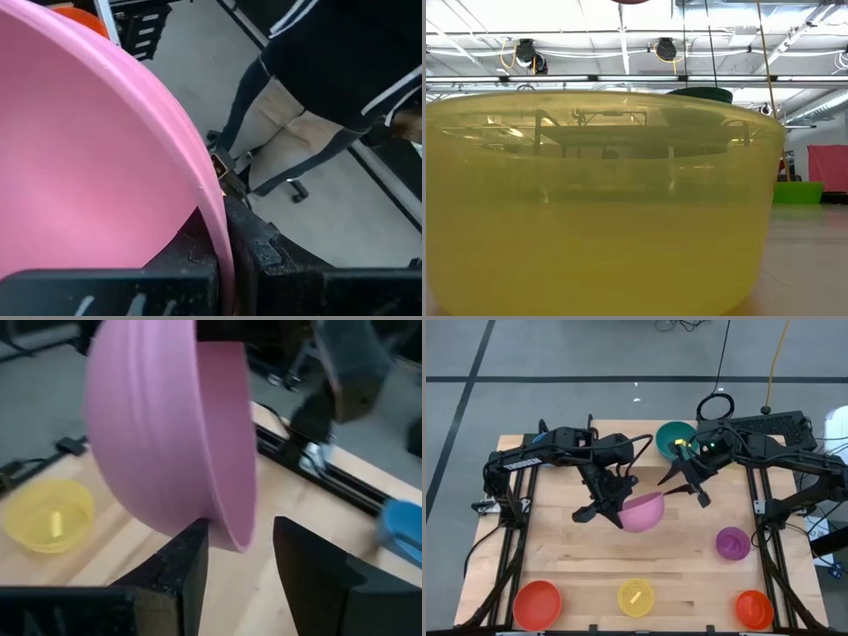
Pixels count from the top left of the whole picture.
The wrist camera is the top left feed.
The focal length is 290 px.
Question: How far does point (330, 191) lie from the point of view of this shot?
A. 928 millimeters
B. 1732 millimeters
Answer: B

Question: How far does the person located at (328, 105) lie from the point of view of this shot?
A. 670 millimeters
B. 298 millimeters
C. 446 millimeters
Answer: A

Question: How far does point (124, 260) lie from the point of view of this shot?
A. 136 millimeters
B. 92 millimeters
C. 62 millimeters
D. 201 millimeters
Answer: A

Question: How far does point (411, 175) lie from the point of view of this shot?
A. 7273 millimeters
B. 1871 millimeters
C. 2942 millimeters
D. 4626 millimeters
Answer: B

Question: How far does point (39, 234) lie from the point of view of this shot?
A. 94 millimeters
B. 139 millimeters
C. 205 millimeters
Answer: B

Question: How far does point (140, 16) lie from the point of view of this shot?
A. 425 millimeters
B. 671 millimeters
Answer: B

